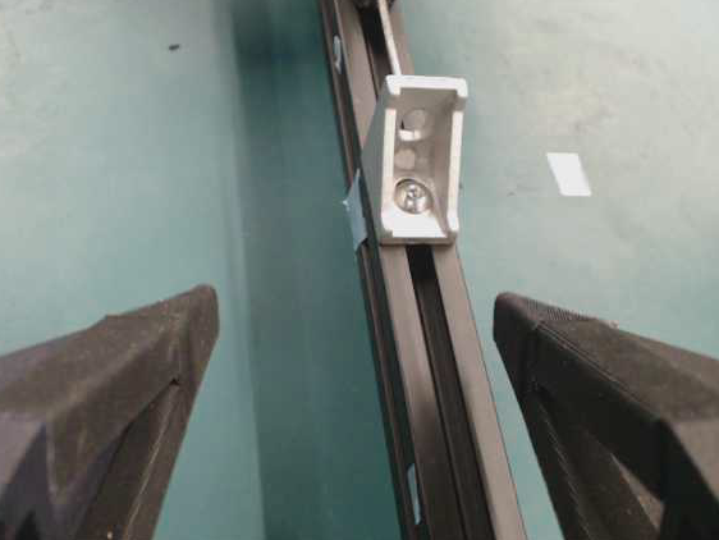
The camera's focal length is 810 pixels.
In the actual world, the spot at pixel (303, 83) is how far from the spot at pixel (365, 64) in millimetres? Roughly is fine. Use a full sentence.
The estimated distance from the spot at pixel (365, 64) to the spot at pixel (303, 83) is 50 millimeters.

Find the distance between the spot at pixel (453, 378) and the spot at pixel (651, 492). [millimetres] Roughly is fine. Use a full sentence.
Going straight from the spot at pixel (453, 378) to the spot at pixel (651, 492) covers 80 millimeters.

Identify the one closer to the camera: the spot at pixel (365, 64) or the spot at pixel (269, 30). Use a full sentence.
Measured from the camera, the closer of the spot at pixel (365, 64) and the spot at pixel (269, 30) is the spot at pixel (365, 64).

